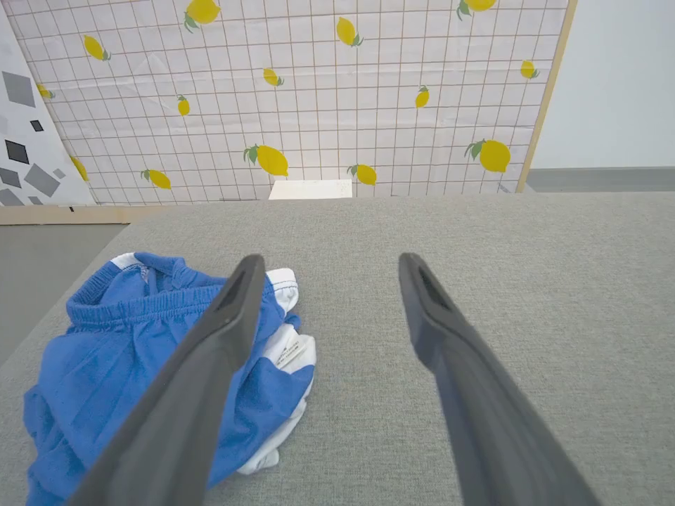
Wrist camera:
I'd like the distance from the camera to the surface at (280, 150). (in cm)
~88.4 centimeters.
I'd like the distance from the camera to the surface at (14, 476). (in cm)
~19.3 centimeters.
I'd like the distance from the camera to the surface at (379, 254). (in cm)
~33.6 centimeters.
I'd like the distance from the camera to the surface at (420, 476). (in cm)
~19.2 centimeters.
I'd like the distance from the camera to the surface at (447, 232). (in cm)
~36.4 centimeters.
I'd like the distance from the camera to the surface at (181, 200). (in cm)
~97.5 centimeters.
